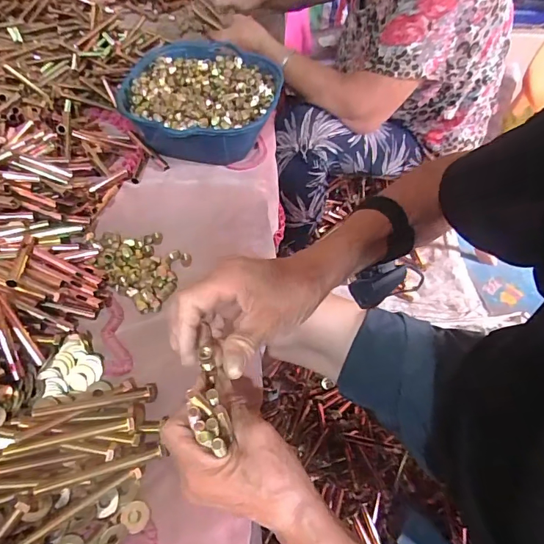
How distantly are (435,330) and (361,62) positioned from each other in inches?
20.50

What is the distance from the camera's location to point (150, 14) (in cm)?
94.6

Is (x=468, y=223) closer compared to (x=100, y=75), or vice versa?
(x=468, y=223)

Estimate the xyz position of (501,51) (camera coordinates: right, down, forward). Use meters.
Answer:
(0.387, -0.372, 0.757)

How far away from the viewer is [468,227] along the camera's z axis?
44.1cm

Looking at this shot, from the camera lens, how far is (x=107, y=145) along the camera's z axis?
61.8 centimetres

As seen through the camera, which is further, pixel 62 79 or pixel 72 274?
pixel 62 79

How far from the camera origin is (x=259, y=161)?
654mm

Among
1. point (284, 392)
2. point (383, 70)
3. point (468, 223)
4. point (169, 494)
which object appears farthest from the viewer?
point (284, 392)

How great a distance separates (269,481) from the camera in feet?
1.017

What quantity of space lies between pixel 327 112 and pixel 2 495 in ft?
2.198

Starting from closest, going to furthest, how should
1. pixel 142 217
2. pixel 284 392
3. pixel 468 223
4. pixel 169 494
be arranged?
1. pixel 169 494
2. pixel 468 223
3. pixel 142 217
4. pixel 284 392

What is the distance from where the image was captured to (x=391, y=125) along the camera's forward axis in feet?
2.657

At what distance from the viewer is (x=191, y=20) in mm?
915

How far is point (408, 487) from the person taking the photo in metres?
0.687

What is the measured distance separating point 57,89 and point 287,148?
1.227ft

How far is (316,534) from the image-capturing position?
0.301 m

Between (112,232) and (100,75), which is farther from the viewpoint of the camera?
(100,75)

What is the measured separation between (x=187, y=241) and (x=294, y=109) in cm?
33.0

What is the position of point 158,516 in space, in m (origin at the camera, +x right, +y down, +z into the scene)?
(-0.095, 0.205, 0.344)

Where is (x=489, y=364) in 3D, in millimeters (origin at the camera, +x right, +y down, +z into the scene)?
(271, 117, 541)

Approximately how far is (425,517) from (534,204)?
0.514 meters

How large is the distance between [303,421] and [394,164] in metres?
0.528
